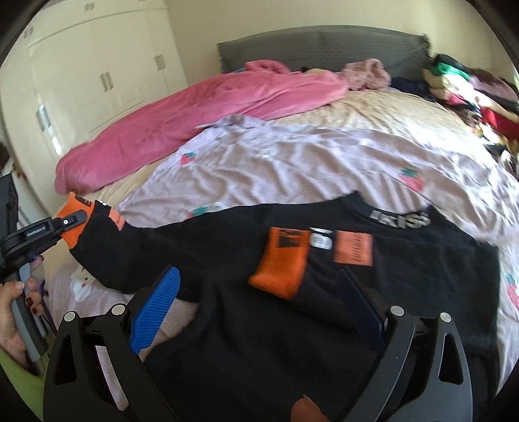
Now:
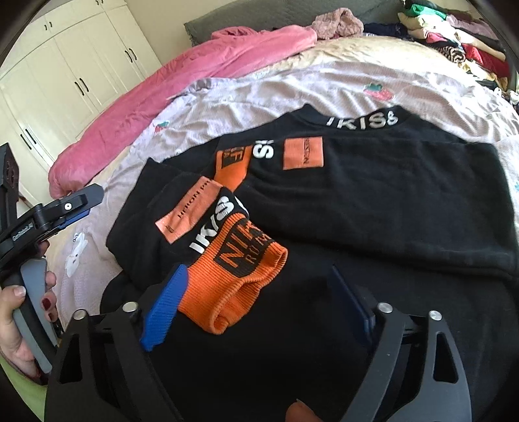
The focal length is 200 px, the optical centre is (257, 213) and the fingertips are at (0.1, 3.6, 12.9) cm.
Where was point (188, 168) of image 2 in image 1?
[236, 231]
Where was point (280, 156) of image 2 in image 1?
[334, 248]
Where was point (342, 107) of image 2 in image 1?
[382, 193]
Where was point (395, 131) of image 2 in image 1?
[426, 233]
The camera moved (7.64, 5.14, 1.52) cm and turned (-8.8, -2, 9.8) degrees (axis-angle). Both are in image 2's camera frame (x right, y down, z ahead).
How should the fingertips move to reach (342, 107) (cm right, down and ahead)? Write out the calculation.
Same point in image 1: (382, 193)
Lens distortion: too large to triangulate
Depth ≈ 24.8 cm
Right of the camera ≈ 12.7 cm
Down from the camera ≈ -15.9 cm
From the fingertips = (right, down, depth) - fingertips = (12.7, -15.9, 24.8) - (0.1, 3.6, 12.9) = (12.6, -19.5, 11.9) cm
Is that point where the fingertips would close? no
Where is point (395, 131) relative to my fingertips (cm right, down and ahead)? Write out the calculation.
Same point in image 1: (426, 233)
Lens distortion: too large to triangulate
Depth ≈ 17.1 cm
Right of the camera ≈ 15.6 cm
Down from the camera ≈ -9.2 cm
From the fingertips = (right, down, depth) - fingertips = (15.6, -9.2, 17.1) - (0.1, 3.6, 12.9) = (15.5, -12.8, 4.2) cm
Is that point where the fingertips would close? no
